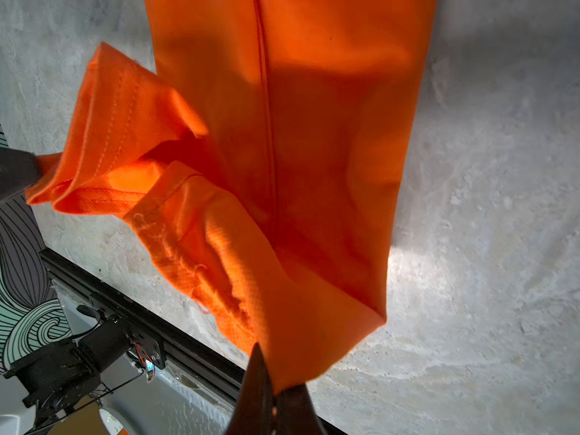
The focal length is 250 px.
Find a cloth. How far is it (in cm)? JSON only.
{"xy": [242, 153], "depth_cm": 16.8}
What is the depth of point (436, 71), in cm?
12.9
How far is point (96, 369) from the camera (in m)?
0.382
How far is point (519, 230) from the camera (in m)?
0.137
